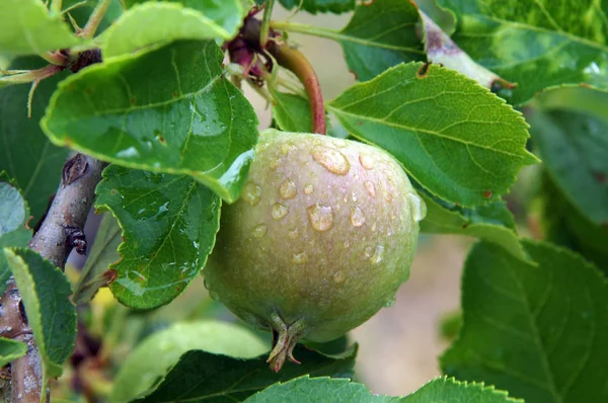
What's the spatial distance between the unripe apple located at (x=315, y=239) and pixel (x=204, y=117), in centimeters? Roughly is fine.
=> Approx. 3 centimeters.
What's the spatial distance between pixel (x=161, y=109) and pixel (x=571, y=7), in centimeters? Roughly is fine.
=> Approx. 13 centimeters.
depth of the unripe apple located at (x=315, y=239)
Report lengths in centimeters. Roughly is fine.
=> Approx. 21 centimeters.
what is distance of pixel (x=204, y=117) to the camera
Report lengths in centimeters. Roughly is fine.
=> Approx. 20 centimeters.
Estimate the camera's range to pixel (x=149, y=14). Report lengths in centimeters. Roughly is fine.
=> Approx. 17 centimeters.
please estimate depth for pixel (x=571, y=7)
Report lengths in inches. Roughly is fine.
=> Approx. 11 inches.
